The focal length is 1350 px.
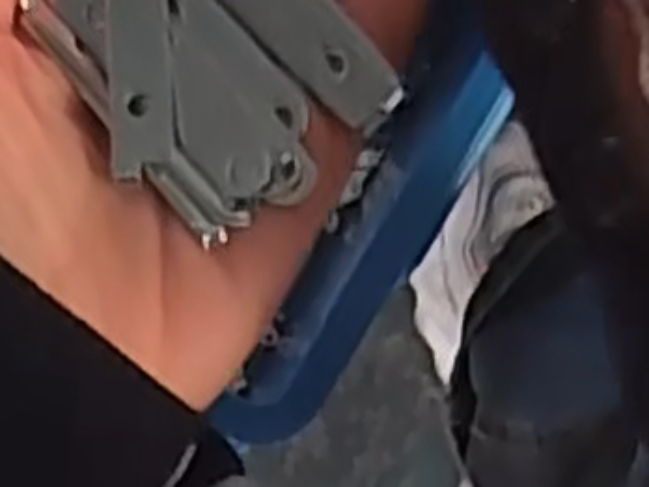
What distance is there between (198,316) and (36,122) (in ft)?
0.131

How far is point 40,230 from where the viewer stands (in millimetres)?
205

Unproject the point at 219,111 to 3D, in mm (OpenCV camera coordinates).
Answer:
(-17, -22, 223)

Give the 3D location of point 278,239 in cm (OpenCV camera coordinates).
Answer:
(-0.7, -0.1, 22.0)

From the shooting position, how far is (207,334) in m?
0.213

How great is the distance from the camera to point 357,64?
223 millimetres

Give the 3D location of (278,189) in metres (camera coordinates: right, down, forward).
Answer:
(-0.008, -0.009, 0.220)

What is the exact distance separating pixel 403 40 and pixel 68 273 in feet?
0.223

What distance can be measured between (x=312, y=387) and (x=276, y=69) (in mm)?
268

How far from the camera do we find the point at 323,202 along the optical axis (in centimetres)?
22.4

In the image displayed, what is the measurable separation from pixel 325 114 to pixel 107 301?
0.158ft

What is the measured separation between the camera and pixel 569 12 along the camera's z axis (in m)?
0.208

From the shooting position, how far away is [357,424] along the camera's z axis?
71.1cm

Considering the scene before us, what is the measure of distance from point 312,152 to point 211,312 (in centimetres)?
3.2

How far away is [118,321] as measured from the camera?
0.206m

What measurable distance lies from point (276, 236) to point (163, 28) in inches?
1.52

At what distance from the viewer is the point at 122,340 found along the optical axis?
205 mm

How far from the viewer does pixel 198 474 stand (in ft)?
0.729
